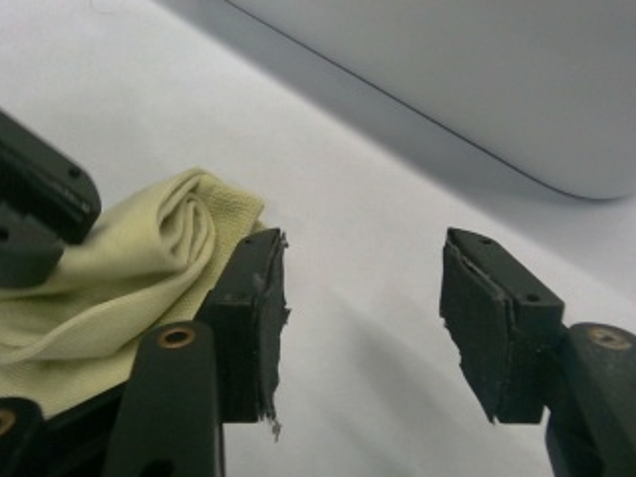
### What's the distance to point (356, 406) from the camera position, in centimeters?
12.7 cm

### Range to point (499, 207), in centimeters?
16.5 cm

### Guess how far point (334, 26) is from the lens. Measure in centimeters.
19.5 cm

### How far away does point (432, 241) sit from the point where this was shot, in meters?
0.158 m

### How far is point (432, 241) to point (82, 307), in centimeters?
11.6 cm

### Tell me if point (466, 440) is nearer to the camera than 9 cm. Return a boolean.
false

